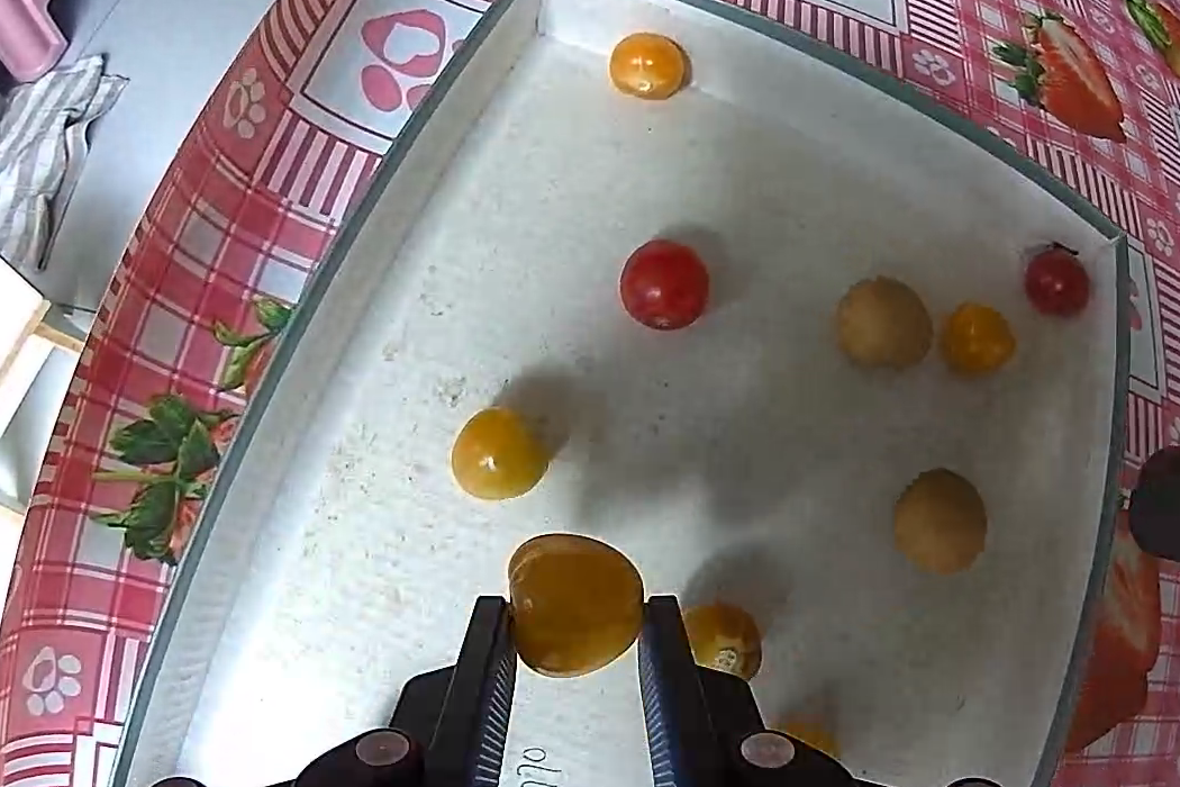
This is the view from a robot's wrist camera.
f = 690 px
### Can you tell whether the round yellow-orange fruit is broader than 3.5 centimetres? Write 1 for yes and 0 for no.
0

### Tell me which of the shallow white rectangular tray and the round yellow-orange fruit sits nearer to the lens.
the round yellow-orange fruit

